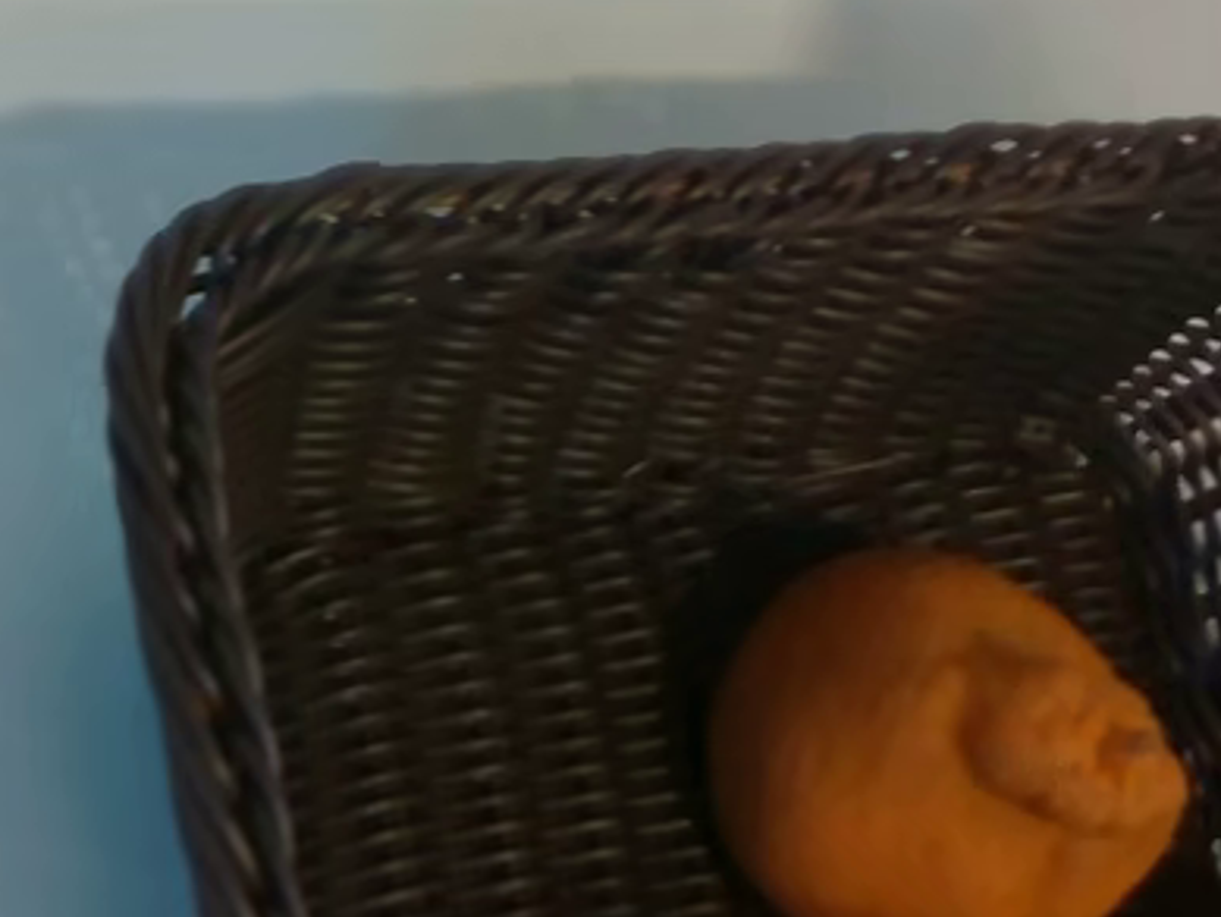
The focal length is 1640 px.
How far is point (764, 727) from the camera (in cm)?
27.2
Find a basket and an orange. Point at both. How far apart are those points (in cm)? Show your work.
Basket: pixel (481, 441), depth: about 27.7 cm
Orange: pixel (949, 786), depth: about 25.6 cm
Difference in the image plane: about 9.0 cm
Depth difference = 27.7 - 25.6 = 2.1 cm
Total distance = sqrt(difference in the image plane^2 + depth difference^2) = sqrt(9.0^2 + 2.1^2) = 9.2 cm
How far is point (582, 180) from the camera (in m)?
0.242
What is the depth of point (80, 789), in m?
0.260
